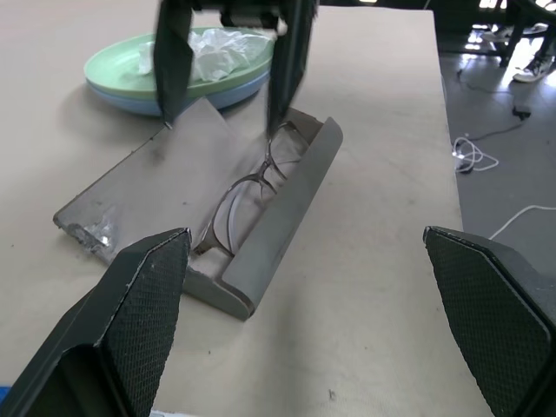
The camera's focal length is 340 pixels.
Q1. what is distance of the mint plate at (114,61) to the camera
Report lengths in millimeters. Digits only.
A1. 335

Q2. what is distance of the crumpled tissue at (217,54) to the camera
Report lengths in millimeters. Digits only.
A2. 273

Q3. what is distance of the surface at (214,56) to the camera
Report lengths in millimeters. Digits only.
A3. 271

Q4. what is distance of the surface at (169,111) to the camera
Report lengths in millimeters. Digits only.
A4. 197

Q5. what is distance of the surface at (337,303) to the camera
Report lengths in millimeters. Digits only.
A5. 174

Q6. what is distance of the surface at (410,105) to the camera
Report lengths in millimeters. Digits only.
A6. 323

